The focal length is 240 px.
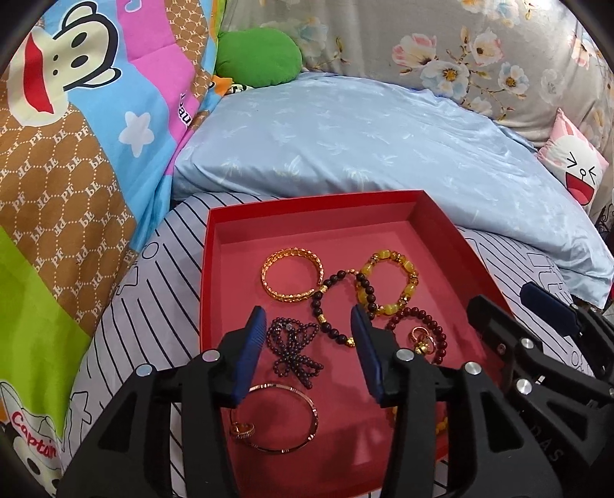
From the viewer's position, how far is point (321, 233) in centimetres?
25.7

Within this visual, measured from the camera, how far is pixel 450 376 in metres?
0.06

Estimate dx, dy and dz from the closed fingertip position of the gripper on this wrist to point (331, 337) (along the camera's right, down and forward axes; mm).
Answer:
(20, 37, 49)

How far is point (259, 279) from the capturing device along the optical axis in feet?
0.71

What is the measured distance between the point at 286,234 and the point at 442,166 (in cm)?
28.8

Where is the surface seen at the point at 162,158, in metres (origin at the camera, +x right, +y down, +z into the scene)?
(-0.206, -0.129, 0.272)

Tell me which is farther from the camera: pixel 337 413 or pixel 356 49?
pixel 356 49

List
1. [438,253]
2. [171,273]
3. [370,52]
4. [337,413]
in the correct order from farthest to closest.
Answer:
1. [370,52]
2. [438,253]
3. [171,273]
4. [337,413]

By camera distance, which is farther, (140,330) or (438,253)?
(438,253)

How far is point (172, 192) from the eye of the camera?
12.30 inches

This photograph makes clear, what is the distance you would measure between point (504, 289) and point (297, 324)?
0.834ft

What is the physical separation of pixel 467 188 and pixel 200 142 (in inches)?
17.15

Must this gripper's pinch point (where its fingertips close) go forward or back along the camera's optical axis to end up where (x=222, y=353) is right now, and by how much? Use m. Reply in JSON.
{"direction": "back", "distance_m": 0.055}

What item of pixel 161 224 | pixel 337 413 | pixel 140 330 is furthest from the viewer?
pixel 161 224

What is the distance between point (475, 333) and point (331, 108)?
1.696ft

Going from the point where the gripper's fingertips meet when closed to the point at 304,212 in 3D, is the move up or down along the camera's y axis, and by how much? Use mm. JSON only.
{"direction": "up", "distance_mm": 72}

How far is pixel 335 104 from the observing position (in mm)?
507

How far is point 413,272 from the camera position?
220 millimetres

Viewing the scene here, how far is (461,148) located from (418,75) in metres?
0.58

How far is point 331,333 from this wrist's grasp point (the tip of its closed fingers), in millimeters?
63

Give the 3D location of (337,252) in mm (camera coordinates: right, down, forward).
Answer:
(32, 4, 241)

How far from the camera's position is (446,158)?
357 mm

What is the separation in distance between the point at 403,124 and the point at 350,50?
1.817ft

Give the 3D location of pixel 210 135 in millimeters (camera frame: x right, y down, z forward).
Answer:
(-167, -197, 350)

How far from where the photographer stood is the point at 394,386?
61mm

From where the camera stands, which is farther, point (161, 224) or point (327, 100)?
point (327, 100)

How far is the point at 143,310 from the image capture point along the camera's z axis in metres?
0.18
